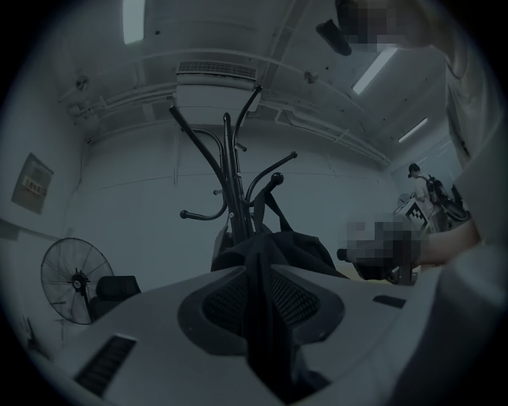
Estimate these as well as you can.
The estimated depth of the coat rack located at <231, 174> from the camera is 0.28 meters.
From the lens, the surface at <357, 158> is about 2.69 meters away.
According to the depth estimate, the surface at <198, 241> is 1.09 meters from the camera.
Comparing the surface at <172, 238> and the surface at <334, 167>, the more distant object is the surface at <334, 167>.
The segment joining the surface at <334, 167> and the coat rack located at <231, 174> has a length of 2.58 meters.
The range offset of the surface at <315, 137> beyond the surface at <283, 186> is 0.71 meters.
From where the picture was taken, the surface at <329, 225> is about 1.61 meters away.
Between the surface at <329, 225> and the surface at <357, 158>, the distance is 2.65 meters.
